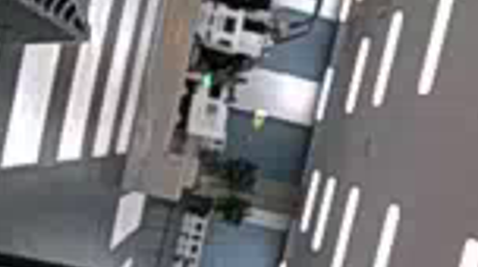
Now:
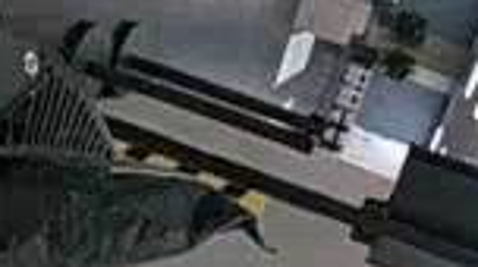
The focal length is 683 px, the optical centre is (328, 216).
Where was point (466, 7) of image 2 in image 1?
[289, 148]
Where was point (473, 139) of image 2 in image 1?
out of view
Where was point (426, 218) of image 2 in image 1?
out of view
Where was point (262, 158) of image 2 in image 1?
out of view
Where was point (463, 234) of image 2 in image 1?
out of view
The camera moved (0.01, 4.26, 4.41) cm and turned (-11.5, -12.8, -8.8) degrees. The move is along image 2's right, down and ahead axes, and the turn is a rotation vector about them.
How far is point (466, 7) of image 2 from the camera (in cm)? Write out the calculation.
Same point in image 1: (289, 148)
Lens distortion: small
Without the rotation = (289, 148) rotated by (11.5, 12.8, 8.8) degrees = (467, 9)
Shift in y = 9 - 7 = 2 px, too small to triangulate
Depth by eye: about 1005.3 cm
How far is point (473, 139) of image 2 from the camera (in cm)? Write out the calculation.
Same point in image 1: out of view, so can't triangulate
Depth by eye: about 927.8 cm
